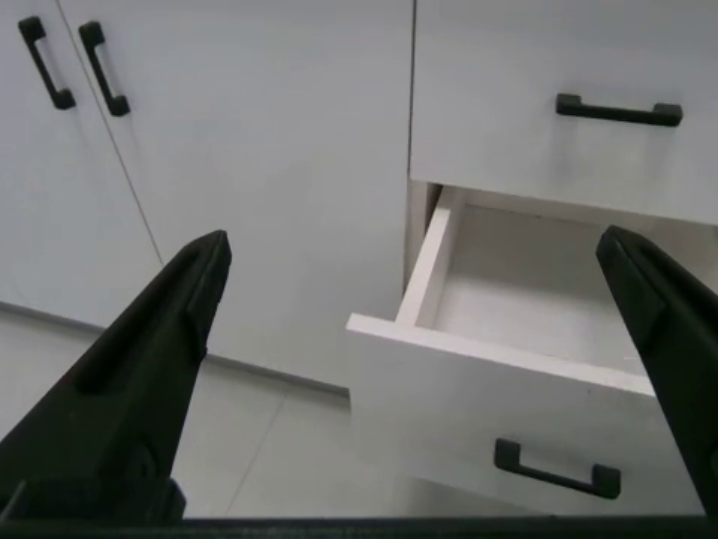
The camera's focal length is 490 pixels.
### Camera-to-surface at (661, 210) range? Reply in plain English.
The camera sees the surface at (661, 210) at a depth of 469 mm.

### Looking at this photo, what's the depth of the surface at (271, 166)? Reply in plain English.
The distance between the lens and the surface at (271, 166) is 574 mm.

### The surface at (361, 355) is it farther from camera than the surface at (6, 231)? Write 1 for yes and 0 for no.
0

### Find the real distance, not the image one, between the surface at (361, 355) and the surface at (284, 309). Reply in plain English.
The distance separating the surface at (361, 355) and the surface at (284, 309) is roughly 352 mm.

### The surface at (661, 210) from the surface at (664, 439), distance? Reply in plain English.
The Euclidean distance from the surface at (661, 210) to the surface at (664, 439) measures 236 mm.

### Which is nearer in depth, the surface at (664, 439) or the surface at (284, 309)? Reply in plain English.
Of the surface at (664, 439) and the surface at (284, 309), the shallower in depth is the surface at (664, 439).

